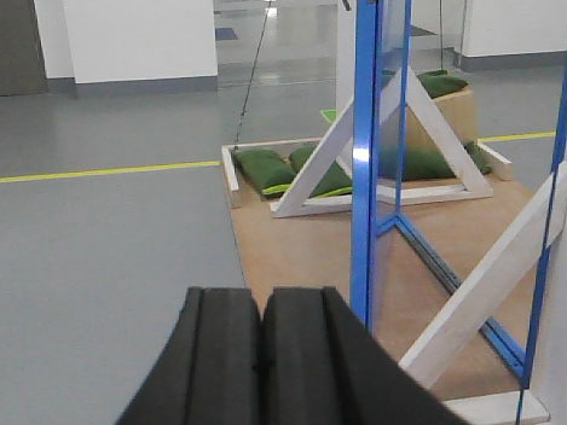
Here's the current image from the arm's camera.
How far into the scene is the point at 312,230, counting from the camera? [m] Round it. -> 2.17 metres
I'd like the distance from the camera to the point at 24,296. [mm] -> 1854 millimetres
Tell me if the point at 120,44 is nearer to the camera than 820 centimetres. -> Yes
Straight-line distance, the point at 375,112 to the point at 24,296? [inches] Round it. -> 50 inches
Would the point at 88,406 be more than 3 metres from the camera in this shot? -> No
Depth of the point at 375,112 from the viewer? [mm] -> 1164 millimetres
